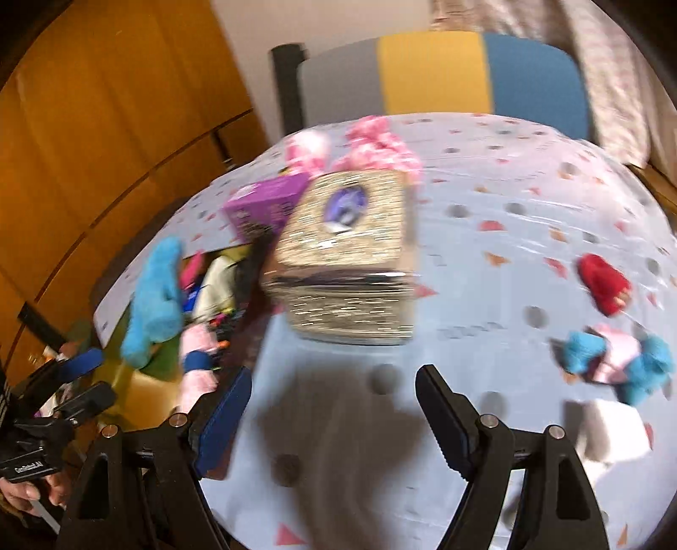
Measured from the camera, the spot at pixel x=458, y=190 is 36.7 cm away.
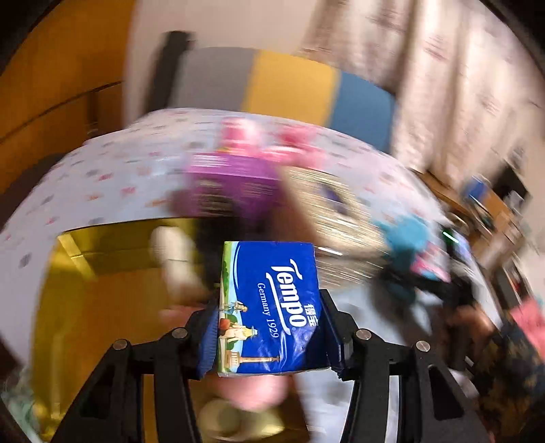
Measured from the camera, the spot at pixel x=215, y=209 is 28.6 cm away.
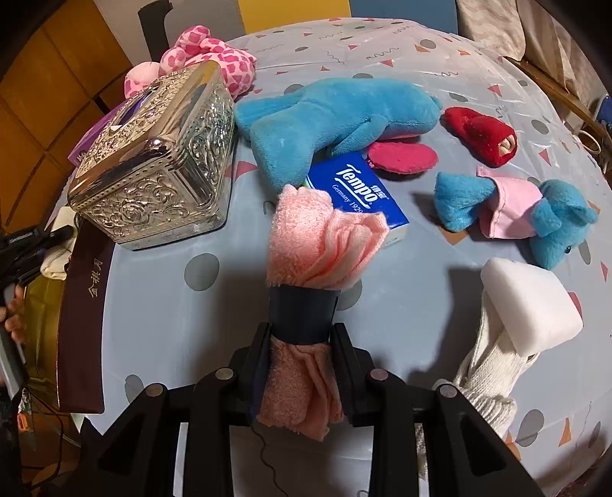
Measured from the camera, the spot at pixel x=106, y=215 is 13.2 cm away.
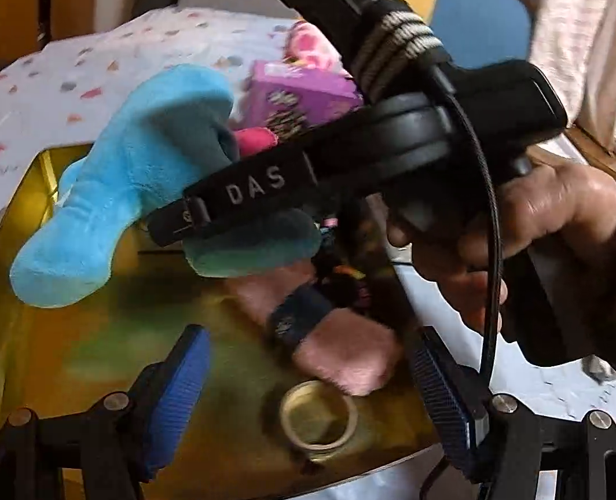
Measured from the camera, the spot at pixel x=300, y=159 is 9.1 cm away.
